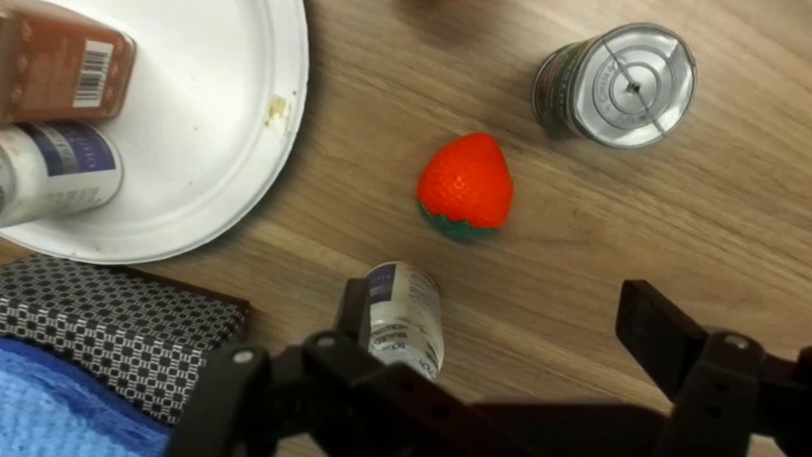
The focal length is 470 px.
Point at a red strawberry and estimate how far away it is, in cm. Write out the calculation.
Position in the image: (467, 180)
Endpoints: (448, 143), (479, 238)
Apparent size = sqrt((479 - 448)^2 + (238 - 143)^2) = 100 px
True size ≈ 4.7 cm
Depth = focal length * true size / apparent size = 470 * 4.7 / 100 = 22.1 cm
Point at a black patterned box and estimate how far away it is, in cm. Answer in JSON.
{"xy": [120, 318], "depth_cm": 21.5}
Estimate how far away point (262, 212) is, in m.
0.25
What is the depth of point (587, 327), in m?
0.27
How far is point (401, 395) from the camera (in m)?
0.09
